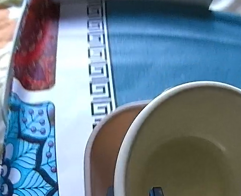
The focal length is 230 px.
**The spot at pixel x=222, y=122 and the spot at pixel x=227, y=15: how much farther off is the second one?
Options: 10.9 centimeters | 19.3 centimeters**
19.3 centimeters

**How far does the camera sit from the cream bowl at x=203, y=164?
Options: 14.8 centimeters | 8.6 centimeters**
14.8 centimeters

**Which one is closer up, the spot at pixel x=235, y=179 or the spot at pixel x=233, y=77?
Options: the spot at pixel x=235, y=179 | the spot at pixel x=233, y=77**
the spot at pixel x=235, y=179

